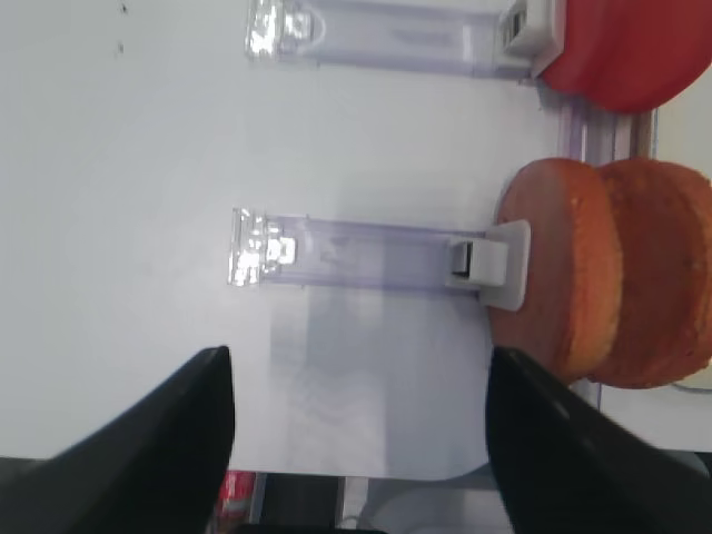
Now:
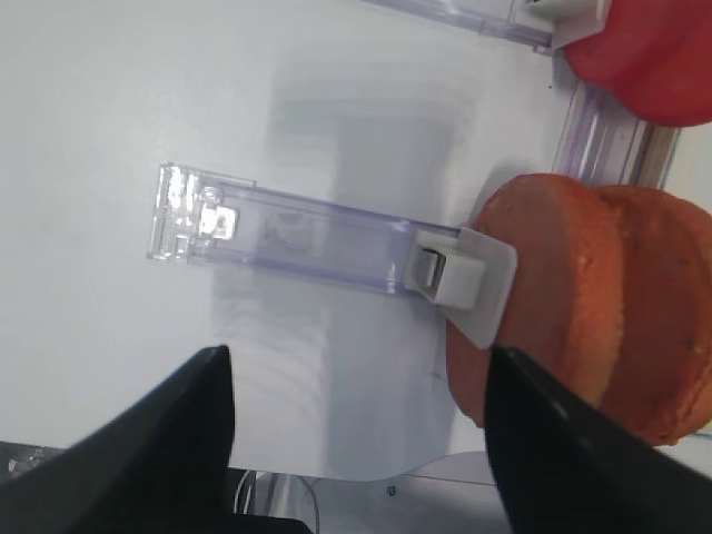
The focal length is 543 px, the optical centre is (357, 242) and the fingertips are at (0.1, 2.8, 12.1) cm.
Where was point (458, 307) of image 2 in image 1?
[491, 284]
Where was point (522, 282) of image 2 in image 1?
[536, 243]
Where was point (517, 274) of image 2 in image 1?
[532, 239]
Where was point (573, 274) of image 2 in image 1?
[570, 214]
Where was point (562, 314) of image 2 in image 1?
[568, 248]
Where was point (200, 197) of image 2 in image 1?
[265, 231]
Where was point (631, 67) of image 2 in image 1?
[590, 68]
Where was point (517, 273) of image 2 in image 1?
[532, 238]
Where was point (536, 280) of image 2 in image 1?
[546, 235]
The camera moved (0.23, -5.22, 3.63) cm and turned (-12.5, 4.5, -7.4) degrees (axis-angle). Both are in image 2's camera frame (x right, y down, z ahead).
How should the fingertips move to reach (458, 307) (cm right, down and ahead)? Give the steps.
In image 1: (491, 284)
Lens distortion: small
With the camera's turn undone = (491, 284) rotated by (12.5, -4.5, 7.4) degrees = (448, 180)
Parallax in y = 180 - 307 = -127 px
Pixels from centre = 180 - 242 = -62 px
Depth = (focal length * move down - pixels from centre * move ahead) / parallax = (543 * (-5.22) - (-62) * 3.63) / (-127) = (-2834.46 - (-225.06)) / (-127) = -2609.4 / (-127) = 20.5 cm
Right of the camera = (x - centre x) * depth / focal length = (458 - 357) * 20.5 / 543 = 3.8 cm
Down from the camera = (y - centre y) * depth / focal length = (307 - 242) * 20.5 / 543 = 2.5 cm
Offset = (right, down, depth) - fingertips = (3.8, 2.5, 20.5) - (0.1, 2.8, 12.1) = (3.7, -0.3, 8.4) cm
Between the fingers? no
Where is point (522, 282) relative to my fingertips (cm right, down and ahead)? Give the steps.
In image 1: (536, 243)
Lens distortion: small
With the camera's turn undone = (536, 243) rotated by (12.5, -4.5, 7.4) degrees = (499, 145)
Parallax in y = 145 - 282 = -137 px
Pixels from centre = 145 - 242 = -97 px
Depth = (focal length * move down - pixels from centre * move ahead) / parallax = (543 * (-5.22) - (-97) * 3.63) / (-137) = (-2834.46 - (-352.11)) / (-137) = -2482.35 / (-137) = 18.1 cm
Right of the camera = (x - centre x) * depth / focal length = (522 - 357) * 18.1 / 543 = 5.5 cm
Down from the camera = (y - centre y) * depth / focal length = (282 - 242) * 18.1 / 543 = 1.3 cm
Offset = (right, down, depth) - fingertips = (5.5, 1.3, 18.1) - (0.1, 2.8, 12.1) = (5.4, -1.5, 6.0) cm
Between the fingers? no
